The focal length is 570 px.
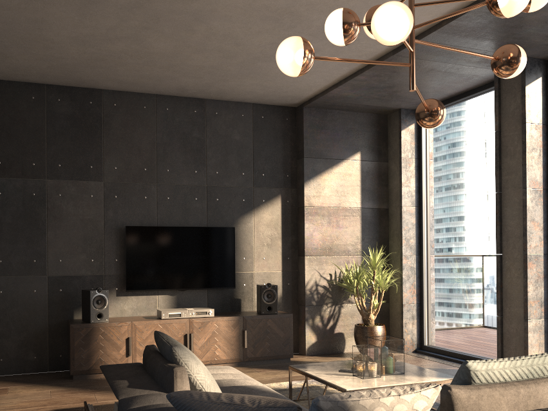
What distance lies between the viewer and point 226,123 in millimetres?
6831

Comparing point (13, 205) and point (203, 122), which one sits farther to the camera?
point (203, 122)

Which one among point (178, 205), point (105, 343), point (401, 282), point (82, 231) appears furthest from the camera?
point (401, 282)

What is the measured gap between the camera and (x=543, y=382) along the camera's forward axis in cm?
233

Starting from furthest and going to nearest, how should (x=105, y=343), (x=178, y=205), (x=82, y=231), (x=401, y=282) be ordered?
(x=401, y=282), (x=178, y=205), (x=82, y=231), (x=105, y=343)

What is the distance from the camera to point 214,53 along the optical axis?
5314 mm

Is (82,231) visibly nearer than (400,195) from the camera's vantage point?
Yes

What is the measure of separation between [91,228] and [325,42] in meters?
3.11

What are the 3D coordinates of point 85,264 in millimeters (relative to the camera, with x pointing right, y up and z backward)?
(-2036, -635, -6066)

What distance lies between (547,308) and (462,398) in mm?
3612

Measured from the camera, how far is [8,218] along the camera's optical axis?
582 cm

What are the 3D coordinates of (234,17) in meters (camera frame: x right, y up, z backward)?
(-0.31, 1.45, -4.55)

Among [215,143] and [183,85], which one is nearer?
[183,85]

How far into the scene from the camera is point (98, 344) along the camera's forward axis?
18.2ft

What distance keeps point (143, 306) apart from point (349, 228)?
269 centimetres

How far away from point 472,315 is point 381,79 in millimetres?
2740

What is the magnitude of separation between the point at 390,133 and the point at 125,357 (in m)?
4.26

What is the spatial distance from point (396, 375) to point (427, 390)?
2203mm

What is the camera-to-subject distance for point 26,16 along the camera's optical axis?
4.43 m

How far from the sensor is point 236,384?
3607 mm

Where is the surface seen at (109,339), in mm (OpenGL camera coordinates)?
(-1660, -1342, -5586)

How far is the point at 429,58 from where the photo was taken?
542cm

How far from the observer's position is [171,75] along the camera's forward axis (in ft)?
19.3
